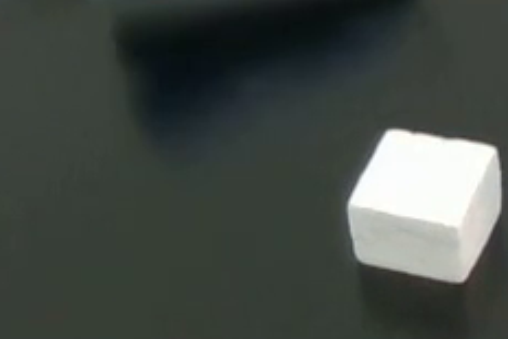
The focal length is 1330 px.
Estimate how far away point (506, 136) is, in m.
0.453
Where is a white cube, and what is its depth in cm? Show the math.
Position in the image: (425, 200)
Endpoints: (353, 190), (495, 218)
Size in pixels = sqrt((495 - 353)^2 + (218 - 190)^2) = 145 px
Real size ≈ 4.5 cm
Distance from the camera = focal length * real size / size in pixels = 1330 * 4.5 / 145 = 41.3 cm
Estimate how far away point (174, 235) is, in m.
0.463
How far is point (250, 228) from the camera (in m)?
0.455
